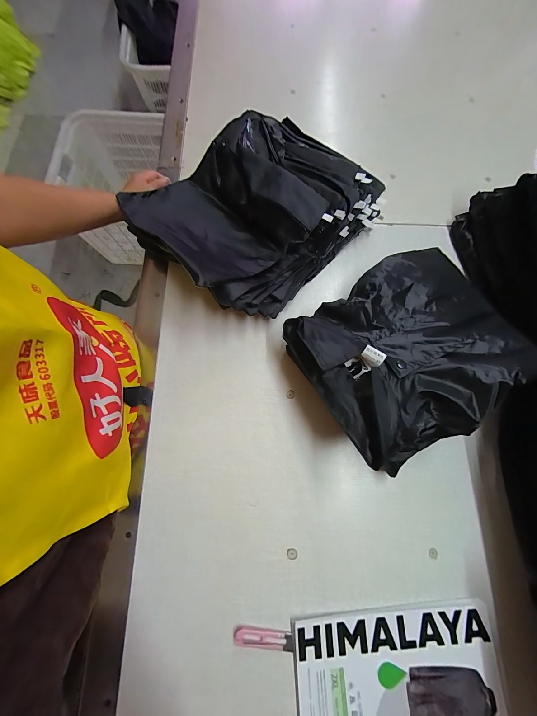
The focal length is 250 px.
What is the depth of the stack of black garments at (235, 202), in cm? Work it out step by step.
Opposite edges: (197, 286), (336, 151)
True size ≈ 35.2 cm
Size in the image = √((336 - 197)² + (286 - 151)²) = 194 px
Distance = focal length × true size / size in the image = 250 × 35.2 / 194 = 45.4 cm
